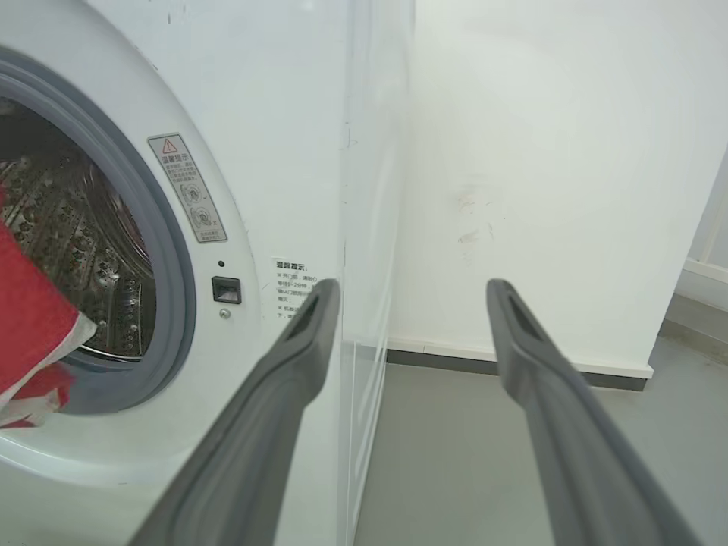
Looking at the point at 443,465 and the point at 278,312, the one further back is the point at 443,465.
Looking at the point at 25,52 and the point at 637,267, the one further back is the point at 637,267.
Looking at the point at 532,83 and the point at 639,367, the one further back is the point at 639,367.
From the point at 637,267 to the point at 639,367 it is 28.1 cm.
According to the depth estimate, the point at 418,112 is 77.9 cm from the camera.
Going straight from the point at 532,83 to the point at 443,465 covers 79.5 cm.
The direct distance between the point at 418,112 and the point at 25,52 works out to 64.2 cm.
